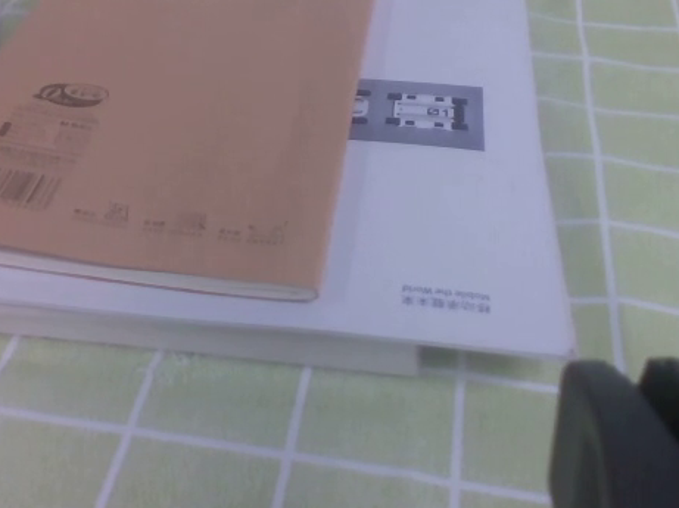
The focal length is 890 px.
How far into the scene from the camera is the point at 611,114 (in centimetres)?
38.9

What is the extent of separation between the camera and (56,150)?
1.004 ft

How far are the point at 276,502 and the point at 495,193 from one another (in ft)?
0.45

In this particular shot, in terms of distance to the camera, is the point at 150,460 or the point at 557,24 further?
the point at 557,24

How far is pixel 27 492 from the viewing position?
243 millimetres

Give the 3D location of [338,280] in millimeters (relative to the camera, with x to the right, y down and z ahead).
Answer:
(0, 8, 280)

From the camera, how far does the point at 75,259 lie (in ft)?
0.89

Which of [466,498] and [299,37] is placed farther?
[299,37]

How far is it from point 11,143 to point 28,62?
5.3cm

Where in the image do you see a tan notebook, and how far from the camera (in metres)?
(153, 112), 0.328 metres

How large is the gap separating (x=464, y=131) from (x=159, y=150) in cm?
11.6

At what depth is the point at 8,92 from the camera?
1.072 ft

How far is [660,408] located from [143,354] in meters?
0.21

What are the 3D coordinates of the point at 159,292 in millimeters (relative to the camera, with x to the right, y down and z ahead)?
(-55, 12, 271)

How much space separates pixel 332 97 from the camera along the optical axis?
0.34m

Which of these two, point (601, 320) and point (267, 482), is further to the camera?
point (601, 320)

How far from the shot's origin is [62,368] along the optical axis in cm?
27.6

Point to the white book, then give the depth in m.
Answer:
(461, 217), 0.306 m

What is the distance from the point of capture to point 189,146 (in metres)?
0.32
